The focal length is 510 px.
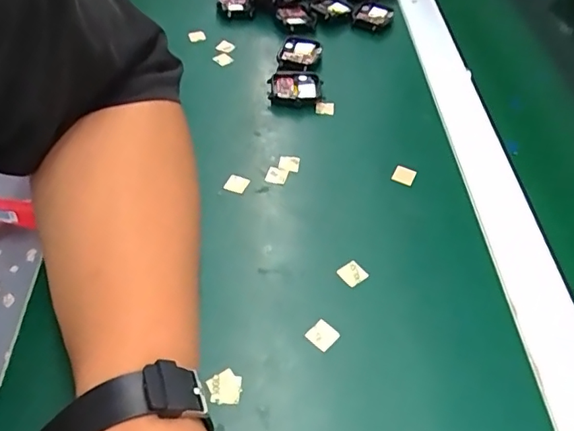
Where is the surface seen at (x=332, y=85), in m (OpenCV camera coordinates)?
(0.041, -0.116, 0.462)

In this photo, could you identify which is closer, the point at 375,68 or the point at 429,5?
the point at 375,68

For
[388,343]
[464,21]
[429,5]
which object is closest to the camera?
[388,343]

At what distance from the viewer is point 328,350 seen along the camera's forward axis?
303 millimetres

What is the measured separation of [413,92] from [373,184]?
0.121 m

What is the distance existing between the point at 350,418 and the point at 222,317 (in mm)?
93

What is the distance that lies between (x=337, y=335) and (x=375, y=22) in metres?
0.364

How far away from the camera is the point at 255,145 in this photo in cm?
41.0

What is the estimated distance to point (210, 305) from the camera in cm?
31.2

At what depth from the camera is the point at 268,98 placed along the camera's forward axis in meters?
0.445

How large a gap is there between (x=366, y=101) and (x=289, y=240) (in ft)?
0.556

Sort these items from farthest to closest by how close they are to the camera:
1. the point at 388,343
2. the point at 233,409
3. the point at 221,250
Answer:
the point at 221,250 → the point at 388,343 → the point at 233,409

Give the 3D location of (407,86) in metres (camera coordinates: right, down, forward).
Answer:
(0.112, -0.119, 0.477)

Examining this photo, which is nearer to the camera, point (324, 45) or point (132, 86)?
point (132, 86)

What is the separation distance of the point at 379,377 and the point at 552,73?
29.10 inches

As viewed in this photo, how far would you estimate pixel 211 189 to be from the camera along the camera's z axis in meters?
0.373

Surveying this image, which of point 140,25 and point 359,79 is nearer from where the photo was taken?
point 140,25

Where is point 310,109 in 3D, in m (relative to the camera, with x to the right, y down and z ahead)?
(0.020, -0.091, 0.443)

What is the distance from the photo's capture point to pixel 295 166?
1.306ft

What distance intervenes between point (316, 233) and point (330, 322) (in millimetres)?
73

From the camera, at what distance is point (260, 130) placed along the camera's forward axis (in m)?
0.422

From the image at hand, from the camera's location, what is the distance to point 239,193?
381 millimetres

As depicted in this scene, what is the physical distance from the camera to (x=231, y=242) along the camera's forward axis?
0.345 m
